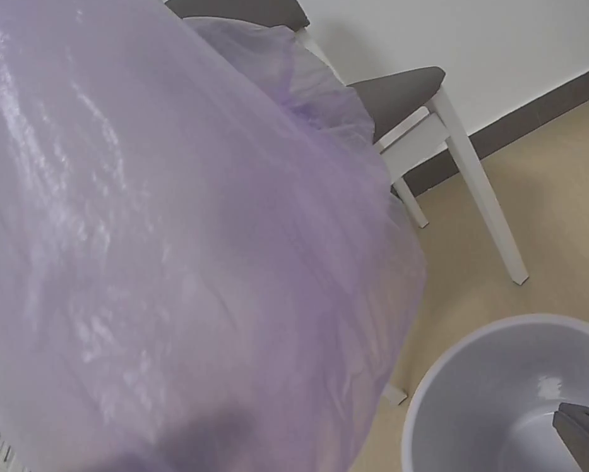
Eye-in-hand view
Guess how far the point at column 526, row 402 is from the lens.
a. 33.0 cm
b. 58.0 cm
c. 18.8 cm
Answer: a.
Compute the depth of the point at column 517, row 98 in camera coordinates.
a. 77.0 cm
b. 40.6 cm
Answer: a.
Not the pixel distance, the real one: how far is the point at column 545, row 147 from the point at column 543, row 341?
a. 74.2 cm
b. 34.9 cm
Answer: a.
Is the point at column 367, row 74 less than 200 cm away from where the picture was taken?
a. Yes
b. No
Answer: a.
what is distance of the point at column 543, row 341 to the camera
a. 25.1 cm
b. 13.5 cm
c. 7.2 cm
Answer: a.
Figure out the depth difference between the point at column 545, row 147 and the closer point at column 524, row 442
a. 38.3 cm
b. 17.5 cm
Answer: a.
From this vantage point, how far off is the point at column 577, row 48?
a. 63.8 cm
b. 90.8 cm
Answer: a.
